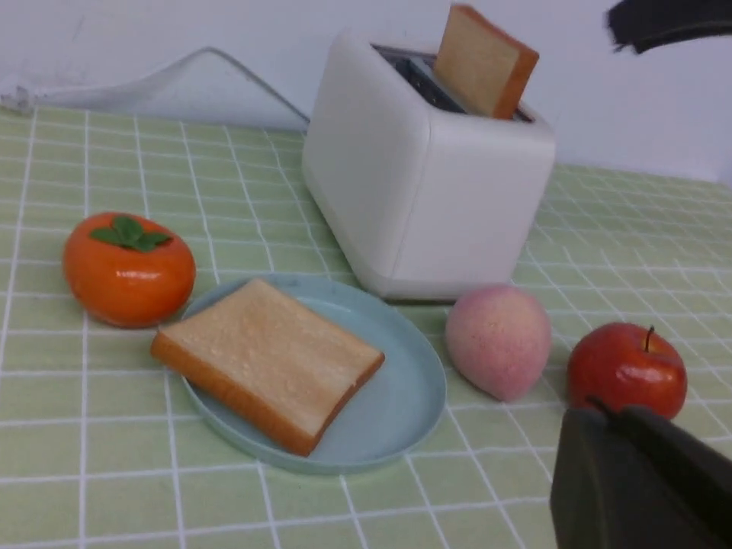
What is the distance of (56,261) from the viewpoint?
0.497 metres

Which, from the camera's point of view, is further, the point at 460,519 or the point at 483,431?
the point at 483,431

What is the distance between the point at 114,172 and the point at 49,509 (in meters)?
0.373

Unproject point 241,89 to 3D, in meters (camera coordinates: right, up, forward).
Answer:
(-0.144, 0.214, 0.795)

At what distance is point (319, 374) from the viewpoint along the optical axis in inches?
16.94

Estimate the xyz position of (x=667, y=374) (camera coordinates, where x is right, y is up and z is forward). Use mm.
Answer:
(198, -66, 462)

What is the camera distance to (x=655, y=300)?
71.8 cm

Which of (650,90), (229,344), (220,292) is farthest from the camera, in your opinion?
(650,90)

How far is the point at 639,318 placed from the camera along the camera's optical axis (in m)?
0.677

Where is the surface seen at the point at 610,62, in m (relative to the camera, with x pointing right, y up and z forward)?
(0.324, 0.282, 0.937)

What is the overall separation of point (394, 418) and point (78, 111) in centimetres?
49.6

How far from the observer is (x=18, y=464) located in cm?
34.9

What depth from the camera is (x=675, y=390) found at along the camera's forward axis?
0.463 meters

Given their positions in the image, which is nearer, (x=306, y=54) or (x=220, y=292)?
(x=220, y=292)

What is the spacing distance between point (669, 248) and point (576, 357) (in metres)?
0.431

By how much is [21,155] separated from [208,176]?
16.7cm

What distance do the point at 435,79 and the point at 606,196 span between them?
46.2cm

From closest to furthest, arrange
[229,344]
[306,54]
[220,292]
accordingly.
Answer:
[229,344], [220,292], [306,54]

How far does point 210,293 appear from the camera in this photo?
0.485 metres

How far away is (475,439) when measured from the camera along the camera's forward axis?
1.522 ft

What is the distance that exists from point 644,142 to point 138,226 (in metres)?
0.826

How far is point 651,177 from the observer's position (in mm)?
1080
